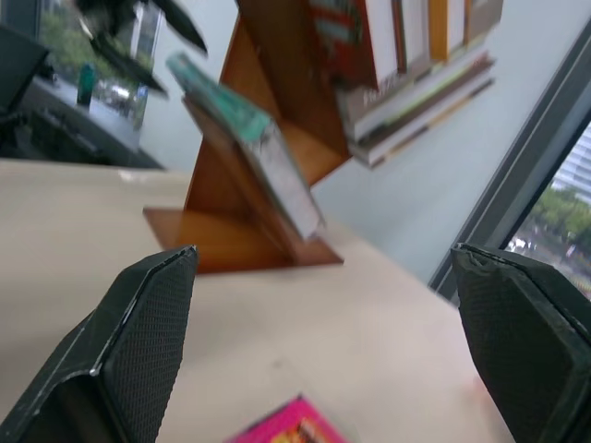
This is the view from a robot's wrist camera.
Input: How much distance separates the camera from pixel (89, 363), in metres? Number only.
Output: 0.057
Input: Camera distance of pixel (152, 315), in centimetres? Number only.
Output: 7.2
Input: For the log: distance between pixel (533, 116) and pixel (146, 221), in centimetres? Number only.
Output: 85.8
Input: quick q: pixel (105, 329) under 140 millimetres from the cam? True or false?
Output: True.
